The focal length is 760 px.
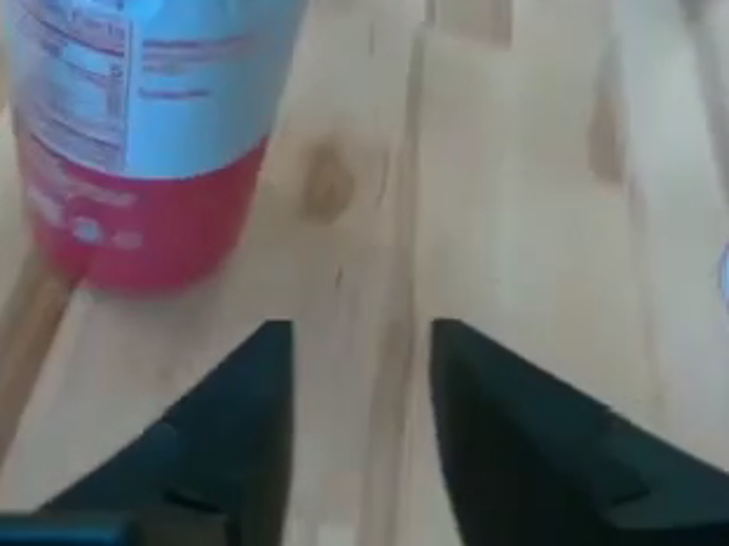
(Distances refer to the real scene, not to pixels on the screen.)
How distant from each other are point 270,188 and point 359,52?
82mm

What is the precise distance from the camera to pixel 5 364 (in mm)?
192

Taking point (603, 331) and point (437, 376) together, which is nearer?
point (437, 376)

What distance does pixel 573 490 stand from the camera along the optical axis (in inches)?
2.59

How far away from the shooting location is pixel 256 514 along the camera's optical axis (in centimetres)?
6.9

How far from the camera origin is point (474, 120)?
0.959ft

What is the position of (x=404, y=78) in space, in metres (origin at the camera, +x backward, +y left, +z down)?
(-0.294, -0.015, -0.076)

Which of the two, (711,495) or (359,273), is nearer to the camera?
(711,495)

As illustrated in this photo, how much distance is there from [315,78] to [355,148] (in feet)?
0.118

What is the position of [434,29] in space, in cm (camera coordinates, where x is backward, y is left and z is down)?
(-31.6, -2.9, -10.2)

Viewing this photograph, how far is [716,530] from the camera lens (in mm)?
49

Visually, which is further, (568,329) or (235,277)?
(568,329)

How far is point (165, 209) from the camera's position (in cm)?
18.1

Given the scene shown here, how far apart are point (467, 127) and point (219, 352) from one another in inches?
5.32

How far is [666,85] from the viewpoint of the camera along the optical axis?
0.338m

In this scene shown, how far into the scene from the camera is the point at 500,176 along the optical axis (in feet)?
0.916

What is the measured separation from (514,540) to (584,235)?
0.209 metres

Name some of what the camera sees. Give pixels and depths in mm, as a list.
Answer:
- pink-and-white can (158, 31): 135 mm
